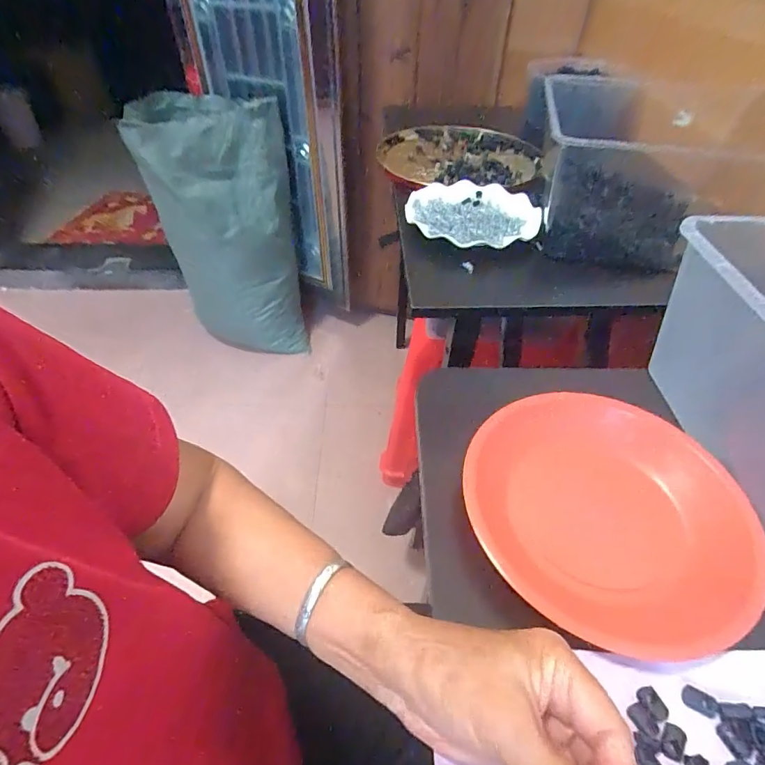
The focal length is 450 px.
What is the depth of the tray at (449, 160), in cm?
84.4
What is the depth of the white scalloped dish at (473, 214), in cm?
63.0
